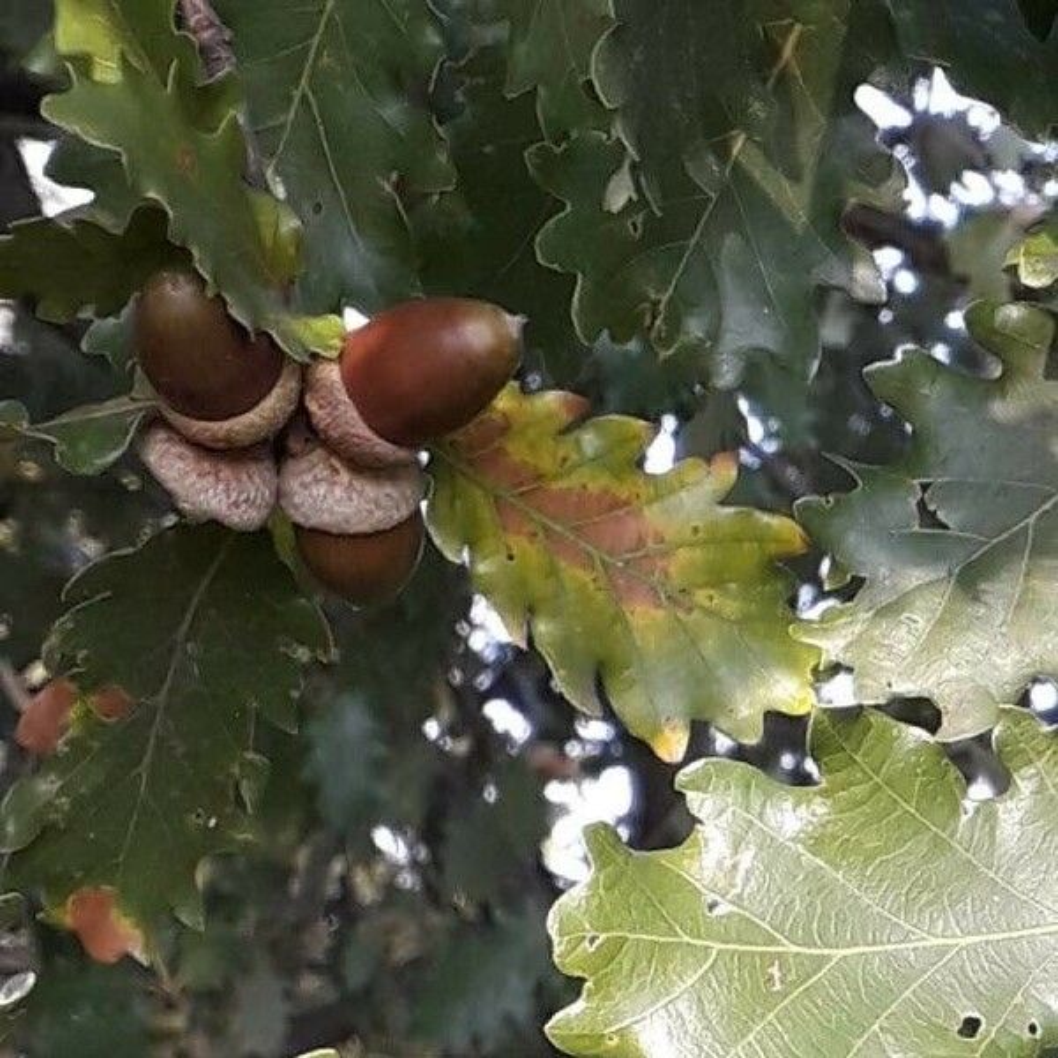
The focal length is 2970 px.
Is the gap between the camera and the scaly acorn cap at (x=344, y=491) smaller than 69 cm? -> Yes
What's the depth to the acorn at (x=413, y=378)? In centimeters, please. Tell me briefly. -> 30.8 cm from the camera.
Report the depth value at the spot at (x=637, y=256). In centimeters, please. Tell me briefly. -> Looks like 34.8 cm.
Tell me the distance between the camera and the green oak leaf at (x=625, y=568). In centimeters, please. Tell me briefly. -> The depth is 33.5 cm.
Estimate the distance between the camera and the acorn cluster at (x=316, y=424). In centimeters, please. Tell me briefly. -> The acorn cluster at (x=316, y=424) sits about 31.4 cm away.
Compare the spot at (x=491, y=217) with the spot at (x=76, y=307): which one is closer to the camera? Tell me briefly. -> The spot at (x=76, y=307), it seems.
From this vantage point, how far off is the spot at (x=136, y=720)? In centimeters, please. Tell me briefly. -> Roughly 34.7 cm.
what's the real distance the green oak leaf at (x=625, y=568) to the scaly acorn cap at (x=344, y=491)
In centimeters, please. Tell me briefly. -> My estimate is 3.8 cm.
